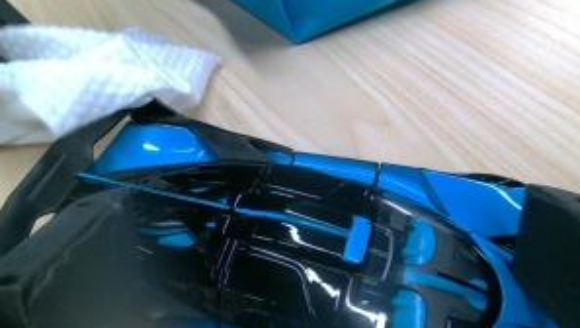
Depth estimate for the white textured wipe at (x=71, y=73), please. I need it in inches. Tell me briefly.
Maybe 4.9 inches.

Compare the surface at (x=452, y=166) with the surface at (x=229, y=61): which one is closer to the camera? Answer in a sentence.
The surface at (x=452, y=166) is nearer.

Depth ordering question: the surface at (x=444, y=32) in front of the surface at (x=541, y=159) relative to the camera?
no

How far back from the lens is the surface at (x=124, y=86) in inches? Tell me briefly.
Close to 4.9 inches.

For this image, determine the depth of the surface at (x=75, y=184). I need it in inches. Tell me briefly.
Roughly 4.1 inches.

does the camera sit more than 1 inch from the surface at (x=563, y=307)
yes

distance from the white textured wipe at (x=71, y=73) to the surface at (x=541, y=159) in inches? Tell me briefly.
Somewhere around 6.0 inches.

